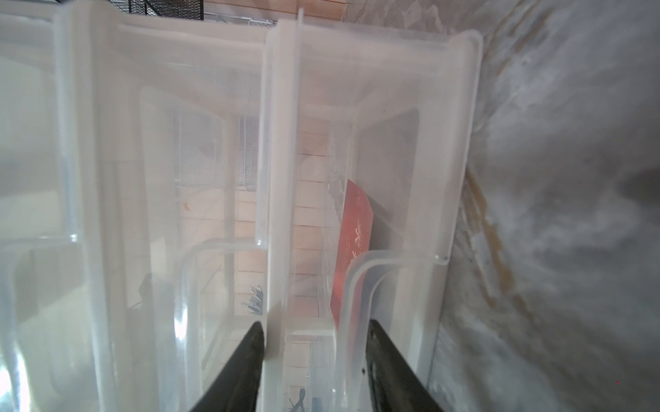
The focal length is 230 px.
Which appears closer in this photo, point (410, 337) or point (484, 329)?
point (484, 329)

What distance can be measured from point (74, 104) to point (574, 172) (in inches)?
5.56

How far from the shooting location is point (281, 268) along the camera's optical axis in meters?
0.087

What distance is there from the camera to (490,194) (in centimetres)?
7.4

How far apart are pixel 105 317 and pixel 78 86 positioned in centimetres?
7.8

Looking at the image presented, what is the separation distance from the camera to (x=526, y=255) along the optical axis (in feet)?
0.203

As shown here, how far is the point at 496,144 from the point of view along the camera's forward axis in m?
0.072

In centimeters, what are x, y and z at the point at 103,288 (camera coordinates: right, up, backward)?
(-8.0, -3.0, -8.7)

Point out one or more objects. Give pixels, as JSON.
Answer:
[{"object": "red card", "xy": [353, 242]}]

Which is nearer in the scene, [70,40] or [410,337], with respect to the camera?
[70,40]

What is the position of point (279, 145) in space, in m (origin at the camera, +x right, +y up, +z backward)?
(-0.013, 0.019, -0.081)

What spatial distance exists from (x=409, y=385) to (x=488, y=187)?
0.061 m

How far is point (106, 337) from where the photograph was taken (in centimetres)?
9.0

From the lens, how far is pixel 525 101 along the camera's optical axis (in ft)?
0.208

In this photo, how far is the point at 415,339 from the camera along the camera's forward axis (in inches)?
4.09

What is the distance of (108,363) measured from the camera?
0.303 feet

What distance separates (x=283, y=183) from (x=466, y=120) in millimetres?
70
